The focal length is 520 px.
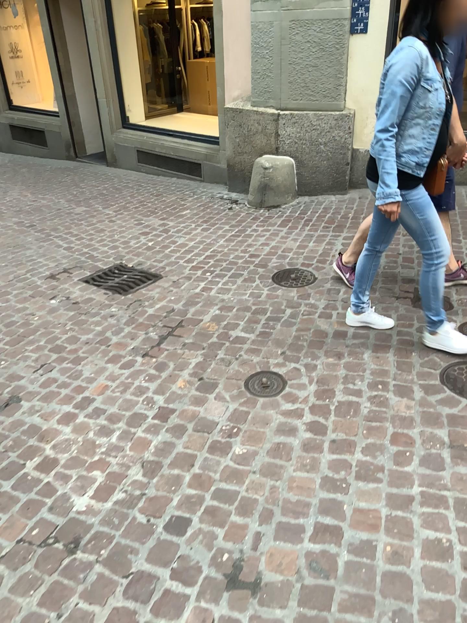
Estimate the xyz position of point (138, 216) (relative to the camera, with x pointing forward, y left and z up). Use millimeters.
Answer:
(4914, 890, 836)

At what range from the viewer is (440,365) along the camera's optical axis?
96.8 inches

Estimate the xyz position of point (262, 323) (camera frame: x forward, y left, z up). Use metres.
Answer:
(2.95, -0.17, -0.11)

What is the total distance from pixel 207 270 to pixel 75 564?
231 cm

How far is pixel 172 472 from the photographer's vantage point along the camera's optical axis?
2.01 meters

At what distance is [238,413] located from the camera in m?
2.29

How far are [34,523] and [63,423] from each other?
0.54 m

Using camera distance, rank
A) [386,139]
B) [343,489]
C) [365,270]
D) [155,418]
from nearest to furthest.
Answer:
[343,489], [386,139], [155,418], [365,270]

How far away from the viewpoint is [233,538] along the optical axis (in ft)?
5.64

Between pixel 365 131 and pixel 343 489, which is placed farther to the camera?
pixel 365 131

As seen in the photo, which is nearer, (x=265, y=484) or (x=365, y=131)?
(x=265, y=484)

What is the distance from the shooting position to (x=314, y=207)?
182 inches

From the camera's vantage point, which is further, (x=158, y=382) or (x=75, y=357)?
(x=75, y=357)

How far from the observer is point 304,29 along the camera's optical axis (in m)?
4.24

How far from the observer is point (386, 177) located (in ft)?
7.11

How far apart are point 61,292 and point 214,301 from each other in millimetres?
1117

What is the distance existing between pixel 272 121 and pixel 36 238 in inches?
93.3

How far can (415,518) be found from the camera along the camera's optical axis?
172 cm

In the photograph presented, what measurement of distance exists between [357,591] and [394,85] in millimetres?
1807

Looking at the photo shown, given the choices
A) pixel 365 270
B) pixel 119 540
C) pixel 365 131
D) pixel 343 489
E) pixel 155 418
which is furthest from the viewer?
pixel 365 131

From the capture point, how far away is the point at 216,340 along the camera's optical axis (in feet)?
9.34

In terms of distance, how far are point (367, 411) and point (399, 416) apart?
13cm

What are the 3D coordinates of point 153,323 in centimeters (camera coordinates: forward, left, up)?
(307, 47, -11)
